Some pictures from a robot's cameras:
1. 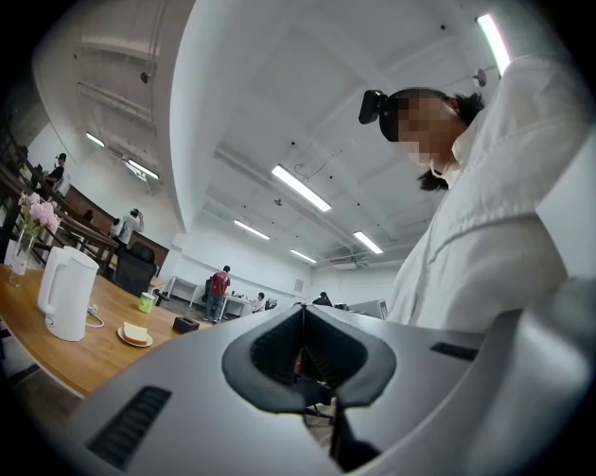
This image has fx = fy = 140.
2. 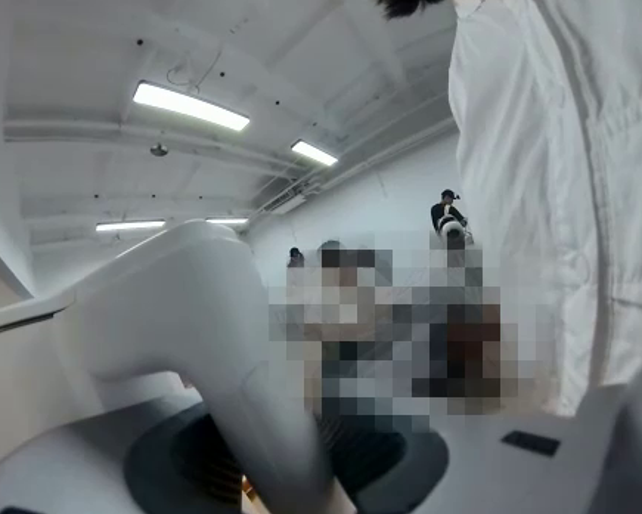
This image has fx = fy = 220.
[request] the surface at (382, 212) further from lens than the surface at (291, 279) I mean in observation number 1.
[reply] No.
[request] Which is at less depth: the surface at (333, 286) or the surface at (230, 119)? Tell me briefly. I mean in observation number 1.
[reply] The surface at (230, 119), I think.
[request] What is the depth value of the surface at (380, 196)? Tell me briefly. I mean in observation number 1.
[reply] Looks like 2.94m.
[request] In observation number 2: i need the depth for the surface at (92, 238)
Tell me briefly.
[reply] 3.01m.
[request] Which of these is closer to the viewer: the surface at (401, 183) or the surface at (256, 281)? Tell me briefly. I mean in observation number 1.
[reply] the surface at (401, 183)
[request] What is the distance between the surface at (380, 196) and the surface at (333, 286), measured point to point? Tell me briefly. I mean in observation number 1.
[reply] roughly 3.91m
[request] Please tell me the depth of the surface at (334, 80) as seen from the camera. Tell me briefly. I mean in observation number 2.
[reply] 3.01m.
